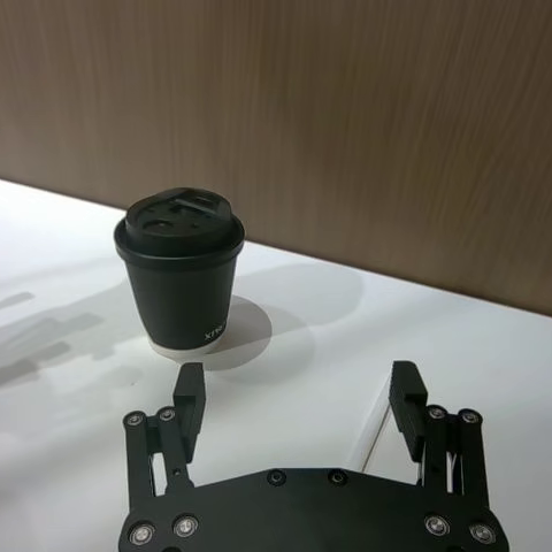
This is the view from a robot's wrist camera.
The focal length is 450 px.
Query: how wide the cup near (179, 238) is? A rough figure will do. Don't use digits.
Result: Eight centimetres
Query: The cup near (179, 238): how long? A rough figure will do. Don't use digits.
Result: Twelve centimetres
